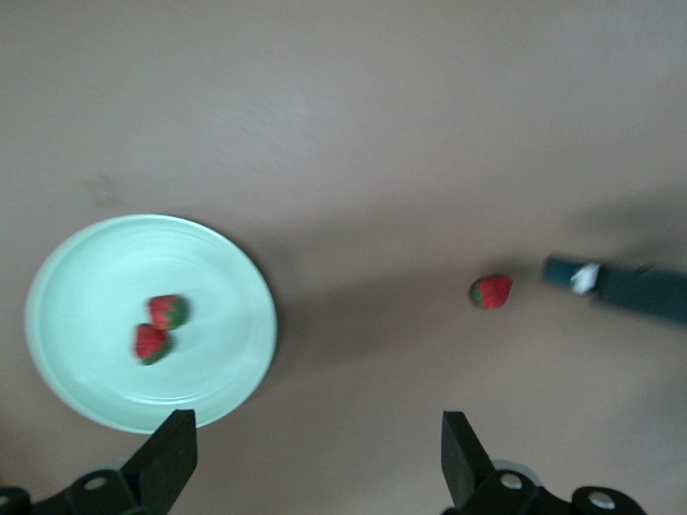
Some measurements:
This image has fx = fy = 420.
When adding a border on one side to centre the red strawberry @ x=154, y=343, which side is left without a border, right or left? right
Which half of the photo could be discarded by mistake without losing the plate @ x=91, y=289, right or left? right
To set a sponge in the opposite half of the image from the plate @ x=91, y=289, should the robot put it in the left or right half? right
